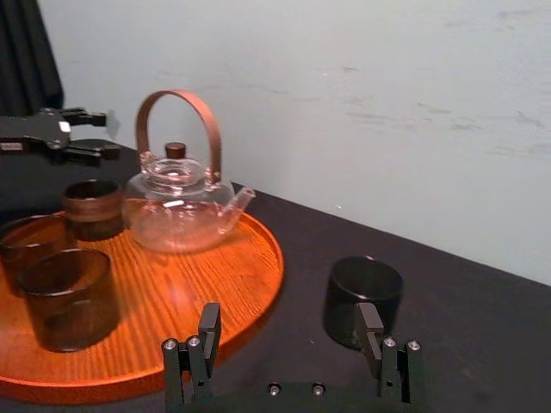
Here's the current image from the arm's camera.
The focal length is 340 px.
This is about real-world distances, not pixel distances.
distance between pixel [420, 197] and pixel [24, 216]: 56.8 centimeters.
pixel [125, 266] camera distance: 38.6 centimeters.
camera-to-pixel [420, 197] distance: 47.5 centimeters.
pixel [24, 216] compared to pixel [212, 182], nearer: Pixel [212, 182].
nearest to cam (pixel [396, 353]|pixel [60, 95]): Pixel [396, 353].
pixel [510, 401] camera depth: 26.0 centimeters.
spatial distance pixel [60, 95] to pixel [125, 266]: 82.1 centimeters.
distance from pixel [510, 401] to pixel [396, 353]: 18.9 centimeters.
